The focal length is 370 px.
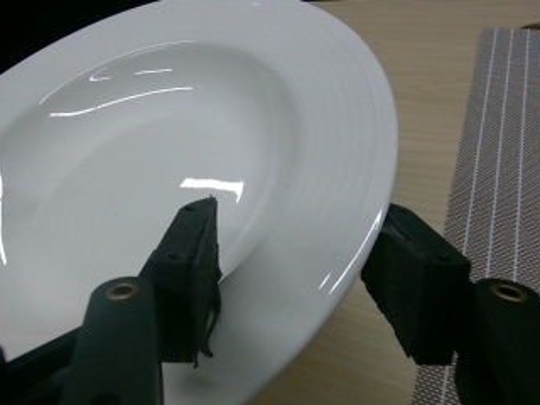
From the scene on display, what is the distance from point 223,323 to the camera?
0.264 ft

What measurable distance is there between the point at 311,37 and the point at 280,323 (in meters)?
0.105

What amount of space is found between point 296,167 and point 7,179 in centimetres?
14.6

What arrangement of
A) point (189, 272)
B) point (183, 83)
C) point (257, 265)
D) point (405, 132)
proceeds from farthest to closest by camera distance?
point (405, 132), point (183, 83), point (257, 265), point (189, 272)

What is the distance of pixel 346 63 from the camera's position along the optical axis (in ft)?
0.378

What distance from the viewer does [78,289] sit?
130mm

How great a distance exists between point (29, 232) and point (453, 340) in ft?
0.538

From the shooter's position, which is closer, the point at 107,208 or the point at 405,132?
the point at 107,208

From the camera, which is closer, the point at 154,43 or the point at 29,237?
the point at 29,237

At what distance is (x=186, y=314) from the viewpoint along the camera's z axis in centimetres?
6.8

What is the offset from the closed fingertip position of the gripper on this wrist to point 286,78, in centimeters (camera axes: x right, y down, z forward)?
(0.0, -5.0, 1.6)

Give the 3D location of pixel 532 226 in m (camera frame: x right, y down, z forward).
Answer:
(0.155, 0.015, 0.220)

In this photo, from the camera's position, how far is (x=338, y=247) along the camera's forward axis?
8.0cm

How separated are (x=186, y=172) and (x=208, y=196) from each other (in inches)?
0.78

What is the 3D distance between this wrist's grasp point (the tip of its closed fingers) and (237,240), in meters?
0.017

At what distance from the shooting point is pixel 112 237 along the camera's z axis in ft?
0.474

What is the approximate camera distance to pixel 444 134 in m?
0.281

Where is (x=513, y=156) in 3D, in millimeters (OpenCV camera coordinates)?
(167, -32, 255)

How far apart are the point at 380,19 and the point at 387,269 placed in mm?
405

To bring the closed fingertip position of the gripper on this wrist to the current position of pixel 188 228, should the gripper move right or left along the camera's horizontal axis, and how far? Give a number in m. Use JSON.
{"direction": "left", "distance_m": 0.023}

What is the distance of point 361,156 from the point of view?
9.2cm

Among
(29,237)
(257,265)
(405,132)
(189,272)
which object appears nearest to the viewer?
(189,272)

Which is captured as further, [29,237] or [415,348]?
[29,237]

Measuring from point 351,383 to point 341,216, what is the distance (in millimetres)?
137

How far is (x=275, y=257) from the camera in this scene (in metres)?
0.086

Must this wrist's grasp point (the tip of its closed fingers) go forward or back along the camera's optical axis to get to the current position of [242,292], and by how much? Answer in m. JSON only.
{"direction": "back", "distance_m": 0.029}

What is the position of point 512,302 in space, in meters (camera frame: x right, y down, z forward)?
(0.041, 0.017, 0.063)
